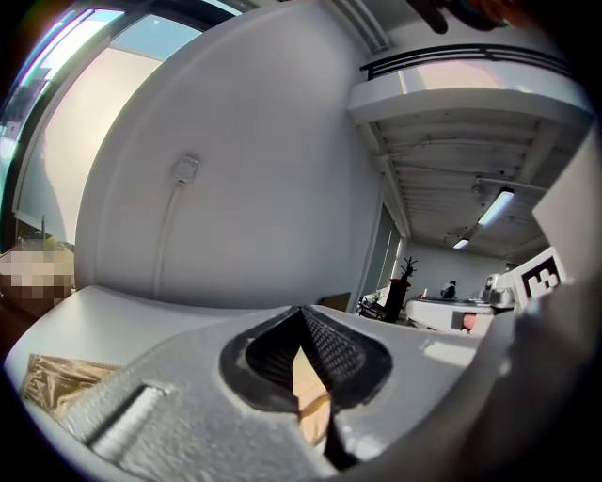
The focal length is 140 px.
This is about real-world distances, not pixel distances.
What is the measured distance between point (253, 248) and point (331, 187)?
72.2cm

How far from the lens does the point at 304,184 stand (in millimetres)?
836

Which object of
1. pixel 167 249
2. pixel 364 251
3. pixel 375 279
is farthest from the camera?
pixel 375 279

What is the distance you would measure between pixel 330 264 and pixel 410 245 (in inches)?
195.96

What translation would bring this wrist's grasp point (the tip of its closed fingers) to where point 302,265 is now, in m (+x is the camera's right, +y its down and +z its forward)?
(0.007, 0.121, 0.819)

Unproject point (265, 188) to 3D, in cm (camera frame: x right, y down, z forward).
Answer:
(-17.2, -25.0, 67.5)

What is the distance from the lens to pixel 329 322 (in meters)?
0.07

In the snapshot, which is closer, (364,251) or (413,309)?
(413,309)

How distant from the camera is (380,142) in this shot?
1.34 metres

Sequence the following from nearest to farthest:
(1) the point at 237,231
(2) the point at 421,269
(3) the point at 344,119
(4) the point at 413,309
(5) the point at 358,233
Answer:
(4) the point at 413,309 < (1) the point at 237,231 < (3) the point at 344,119 < (5) the point at 358,233 < (2) the point at 421,269

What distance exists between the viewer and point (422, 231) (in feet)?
12.04

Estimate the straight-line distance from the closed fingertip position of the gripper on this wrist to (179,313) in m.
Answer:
0.57

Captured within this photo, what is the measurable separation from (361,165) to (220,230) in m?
1.43

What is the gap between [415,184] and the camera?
77.41 inches

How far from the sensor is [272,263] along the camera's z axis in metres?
0.76

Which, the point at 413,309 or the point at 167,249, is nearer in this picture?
the point at 413,309

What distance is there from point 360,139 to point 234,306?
1.79m

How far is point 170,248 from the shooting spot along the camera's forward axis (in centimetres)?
43.3

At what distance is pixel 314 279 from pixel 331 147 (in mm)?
1011

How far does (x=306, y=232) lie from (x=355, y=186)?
2.514ft

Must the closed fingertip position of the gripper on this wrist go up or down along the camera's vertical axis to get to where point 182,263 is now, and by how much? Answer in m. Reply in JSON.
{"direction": "down", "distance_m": 0.044}

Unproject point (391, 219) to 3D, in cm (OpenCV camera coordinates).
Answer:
(220.3, -45.6, 304.3)

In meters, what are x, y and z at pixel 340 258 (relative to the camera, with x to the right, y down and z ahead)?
(0.378, 0.182, 1.272)

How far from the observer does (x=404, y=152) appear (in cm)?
143.6

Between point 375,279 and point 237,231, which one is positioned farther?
point 375,279

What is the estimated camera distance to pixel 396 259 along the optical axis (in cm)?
427.7

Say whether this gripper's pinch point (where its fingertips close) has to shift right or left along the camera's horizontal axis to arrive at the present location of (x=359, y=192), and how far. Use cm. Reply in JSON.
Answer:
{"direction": "right", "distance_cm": 60.5}
